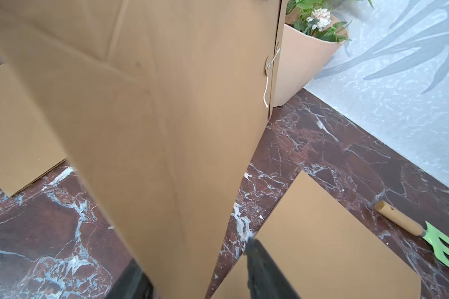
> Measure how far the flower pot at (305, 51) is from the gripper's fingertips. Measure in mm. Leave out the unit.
386
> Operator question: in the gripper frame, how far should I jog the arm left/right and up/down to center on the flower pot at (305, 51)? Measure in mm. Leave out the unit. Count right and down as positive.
[191, -46]
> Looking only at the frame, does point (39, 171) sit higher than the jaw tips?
yes
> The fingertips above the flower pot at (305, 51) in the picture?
no
